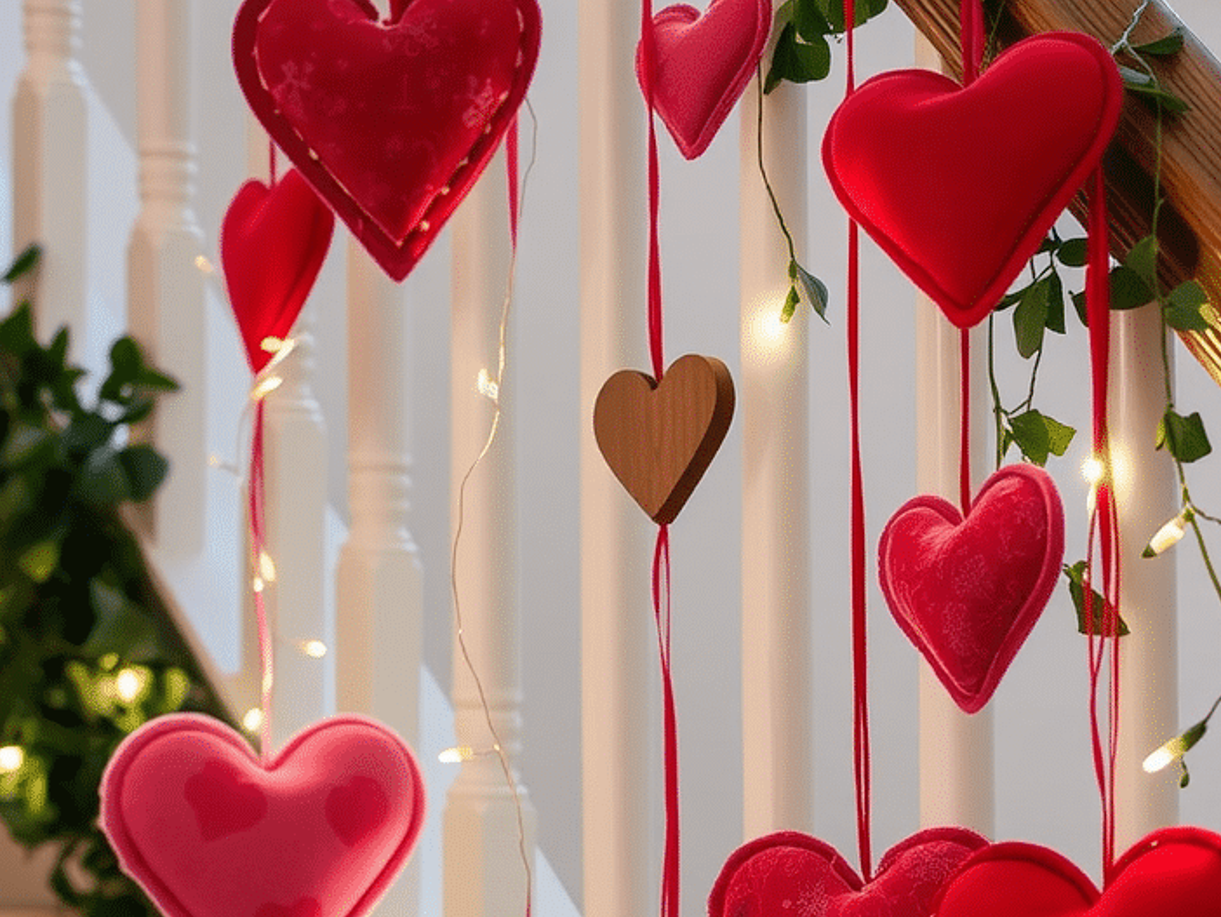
Q1. how far away is the small pink heart at 263,839 from the camera in this shot
(Unit: m)
A1. 1.69

